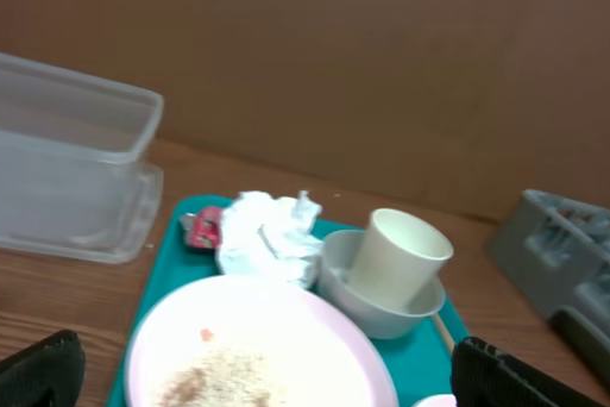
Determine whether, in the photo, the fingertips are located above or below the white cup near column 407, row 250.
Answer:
Below.
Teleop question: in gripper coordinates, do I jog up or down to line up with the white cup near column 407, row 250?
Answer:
Down.
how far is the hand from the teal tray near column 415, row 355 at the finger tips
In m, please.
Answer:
0.302 m.
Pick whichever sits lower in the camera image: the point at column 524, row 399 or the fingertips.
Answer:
The point at column 524, row 399.
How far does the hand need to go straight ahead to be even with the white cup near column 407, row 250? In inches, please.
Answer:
8.0 in.
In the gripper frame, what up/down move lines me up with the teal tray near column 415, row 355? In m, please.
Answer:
0.196 m down.
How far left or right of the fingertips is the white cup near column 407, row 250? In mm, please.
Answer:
113 mm right.
